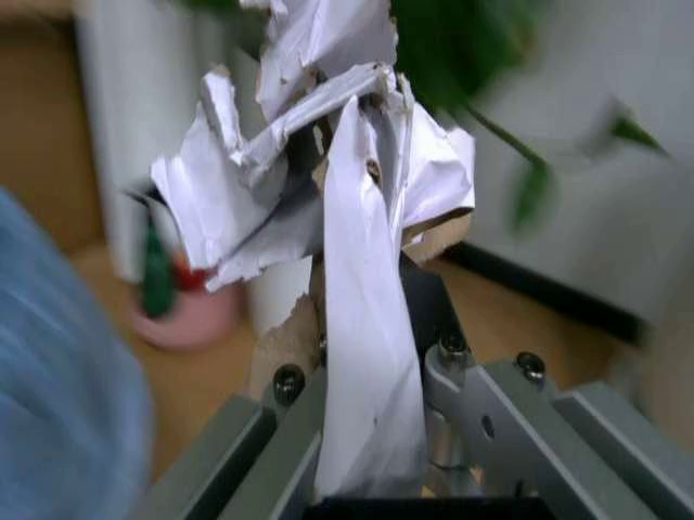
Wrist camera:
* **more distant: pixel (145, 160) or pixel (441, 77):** pixel (145, 160)
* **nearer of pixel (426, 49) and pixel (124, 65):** pixel (426, 49)
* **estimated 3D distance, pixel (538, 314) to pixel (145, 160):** 95cm
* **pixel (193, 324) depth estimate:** 70cm
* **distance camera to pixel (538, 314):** 89cm
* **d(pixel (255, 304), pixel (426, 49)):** 47cm
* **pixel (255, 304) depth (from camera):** 67cm
